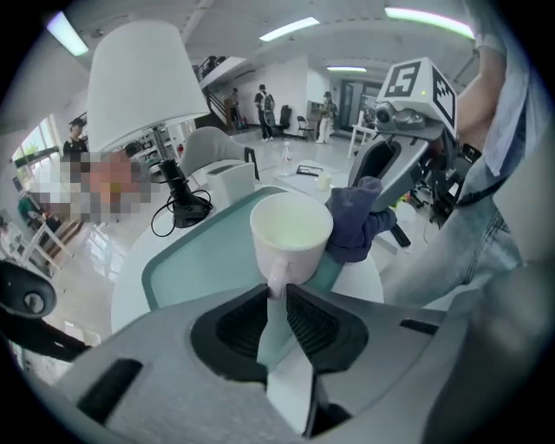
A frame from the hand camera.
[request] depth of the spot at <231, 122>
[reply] The depth is 4.259 metres.
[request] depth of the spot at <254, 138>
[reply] The depth is 3.772 metres.
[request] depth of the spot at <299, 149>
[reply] The depth is 3.087 metres.
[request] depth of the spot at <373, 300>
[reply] The depth is 0.146 metres.
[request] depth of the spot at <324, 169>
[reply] The depth is 1.007 metres.
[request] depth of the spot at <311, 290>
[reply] The depth is 0.089 metres.
